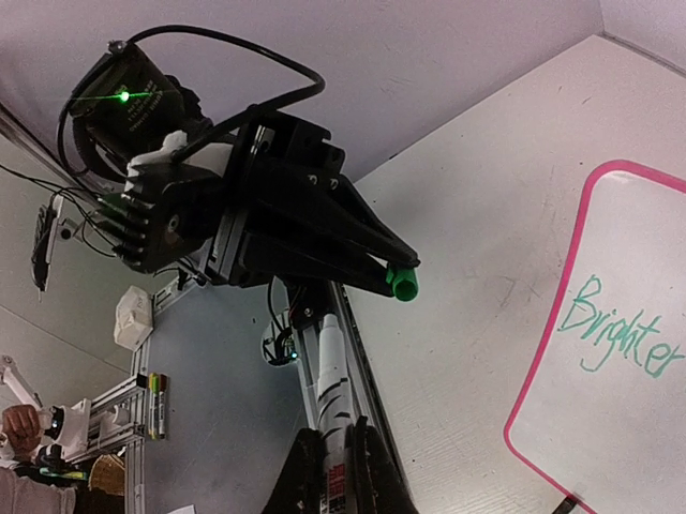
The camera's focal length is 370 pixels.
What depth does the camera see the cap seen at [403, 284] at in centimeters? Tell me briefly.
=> 16.0 centimetres, roughly.
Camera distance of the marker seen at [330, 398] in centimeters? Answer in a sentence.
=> I'd estimate 9.9 centimetres.
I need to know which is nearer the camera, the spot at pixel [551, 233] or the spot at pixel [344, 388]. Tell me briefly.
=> Should be the spot at pixel [344, 388].
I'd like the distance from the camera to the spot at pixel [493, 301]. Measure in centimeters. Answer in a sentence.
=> Its depth is about 42.1 centimetres.
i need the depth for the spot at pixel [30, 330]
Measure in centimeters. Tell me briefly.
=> About 124.5 centimetres.
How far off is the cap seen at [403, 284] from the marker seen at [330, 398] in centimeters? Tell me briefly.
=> Approximately 7.4 centimetres.
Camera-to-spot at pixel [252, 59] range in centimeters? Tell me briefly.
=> Roughly 52.9 centimetres from the viewpoint.
